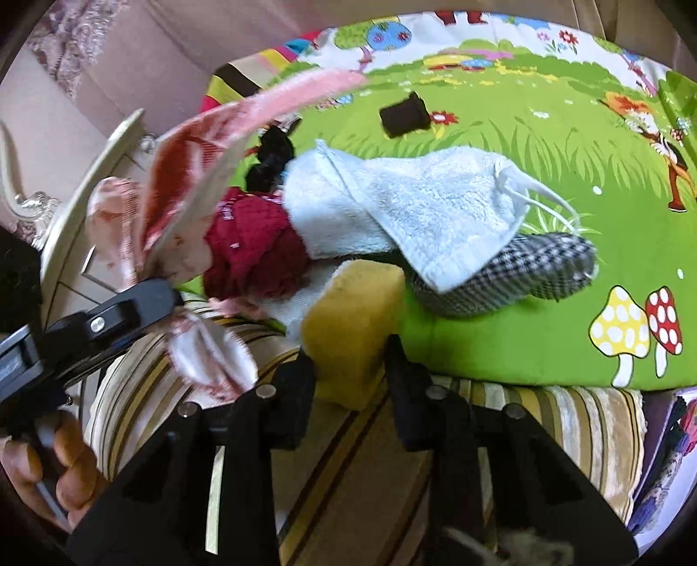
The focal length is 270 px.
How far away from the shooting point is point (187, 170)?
0.277 ft

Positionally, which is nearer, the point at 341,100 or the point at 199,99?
the point at 341,100

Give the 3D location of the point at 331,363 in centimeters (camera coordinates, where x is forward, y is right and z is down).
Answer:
(9.2, -0.7, 3.3)

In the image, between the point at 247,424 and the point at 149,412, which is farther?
the point at 149,412

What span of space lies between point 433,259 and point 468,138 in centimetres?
20.7

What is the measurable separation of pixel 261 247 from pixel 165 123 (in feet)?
2.10

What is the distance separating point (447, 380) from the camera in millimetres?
148

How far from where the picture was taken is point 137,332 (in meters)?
0.08

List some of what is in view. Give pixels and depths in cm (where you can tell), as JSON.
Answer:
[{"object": "white cabinet", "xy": [78, 209]}, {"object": "green cartoon bedsheet", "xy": [522, 131], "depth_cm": 21.4}, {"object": "dark red knit hat", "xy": [252, 248], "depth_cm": 16.8}, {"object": "pale blue towel", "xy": [414, 209], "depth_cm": 12.1}, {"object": "yellow sponge", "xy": [353, 314], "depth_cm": 9.0}, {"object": "checked cloth", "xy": [522, 270], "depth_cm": 8.8}]

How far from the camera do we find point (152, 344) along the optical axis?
0.607 ft

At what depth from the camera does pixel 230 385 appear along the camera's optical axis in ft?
0.37

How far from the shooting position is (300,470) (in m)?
0.10

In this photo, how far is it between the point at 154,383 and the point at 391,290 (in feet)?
0.60

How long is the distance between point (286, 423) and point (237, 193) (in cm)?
18.7

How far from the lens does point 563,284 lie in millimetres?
97

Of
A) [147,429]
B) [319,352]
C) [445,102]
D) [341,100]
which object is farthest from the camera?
[341,100]

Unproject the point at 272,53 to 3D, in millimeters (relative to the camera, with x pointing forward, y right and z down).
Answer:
(405, -166, -451)

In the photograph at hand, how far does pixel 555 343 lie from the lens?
13.2 centimetres
